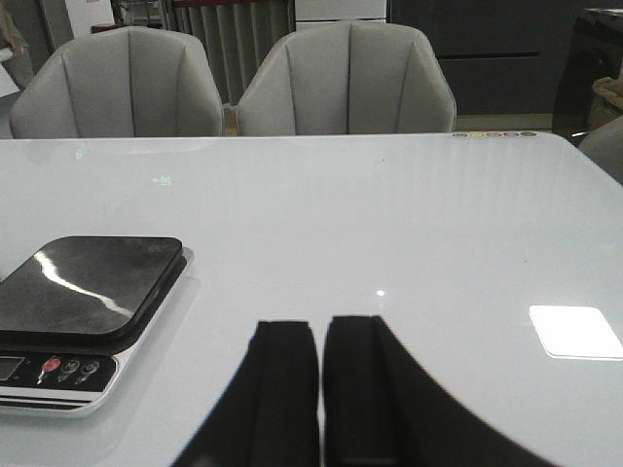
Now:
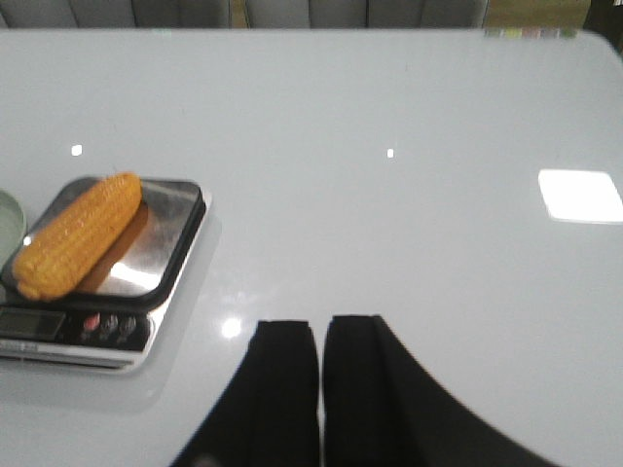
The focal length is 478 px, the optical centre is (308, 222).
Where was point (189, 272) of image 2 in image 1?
[163, 325]
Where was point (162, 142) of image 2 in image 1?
[147, 217]
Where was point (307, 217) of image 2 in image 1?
[289, 274]
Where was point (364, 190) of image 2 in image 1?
[346, 250]
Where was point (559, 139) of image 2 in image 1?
[532, 207]
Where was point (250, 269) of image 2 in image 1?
[228, 319]
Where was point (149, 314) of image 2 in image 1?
[114, 356]
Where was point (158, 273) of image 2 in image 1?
[129, 313]
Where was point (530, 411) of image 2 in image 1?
[537, 445]
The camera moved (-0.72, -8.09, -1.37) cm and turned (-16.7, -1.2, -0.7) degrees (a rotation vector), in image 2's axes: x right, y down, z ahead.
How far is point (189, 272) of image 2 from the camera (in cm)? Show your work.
Same point in image 1: (163, 325)
Lens distortion: small
Without the rotation = (163, 325) rotated by (16.7, 1.2, 0.7) degrees = (176, 182)
Disparity in y = 182 - 272 = -90 px
Pixels from centre = 182 - 222 = -40 px
Depth = (focal length × move down - pixels from centre × move ahead) / disparity = (478 × (-8.09) - (-40) × (-1.37)) / (-90) = (-3867.02 - 54.8) / (-90) = -3921.82 / (-90) = 43.6 cm
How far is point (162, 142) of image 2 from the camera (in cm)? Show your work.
Same point in image 1: (147, 217)
Lens distortion: small
Without the rotation = (147, 217) rotated by (16.7, 1.2, 0.7) degrees = (152, 72)
Disparity in y = 72 - 142 = -70 px
Pixels from centre = 72 - 222 = -150 px
Depth = (focal length × move down - pixels from centre × move ahead) / disparity = (478 × (-8.09) - (-150) × (-1.37)) / (-70) = (-3867.02 - 205.5) / (-70) = -4072.52 / (-70) = 58.2 cm
